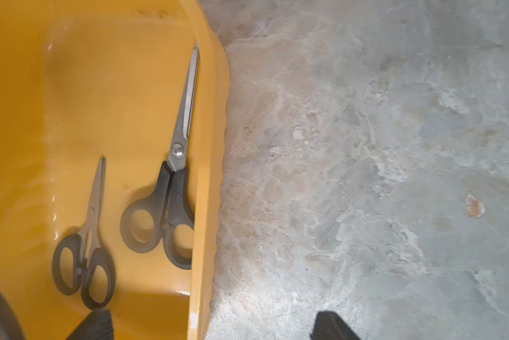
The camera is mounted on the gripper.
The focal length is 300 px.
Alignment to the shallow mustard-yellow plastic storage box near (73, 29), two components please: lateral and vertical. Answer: 100 millimetres left and 64 millimetres up, roughly.
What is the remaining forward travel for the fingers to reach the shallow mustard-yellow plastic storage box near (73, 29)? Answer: Close to 165 millimetres.
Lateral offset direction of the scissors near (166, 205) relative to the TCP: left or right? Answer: Left, as far as I can tell.
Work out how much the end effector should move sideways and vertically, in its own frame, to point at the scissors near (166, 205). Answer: Move 34 millimetres left and 42 millimetres down.
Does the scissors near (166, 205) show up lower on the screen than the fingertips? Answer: No.
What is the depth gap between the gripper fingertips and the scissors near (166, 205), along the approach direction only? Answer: Around 116 millimetres forward.
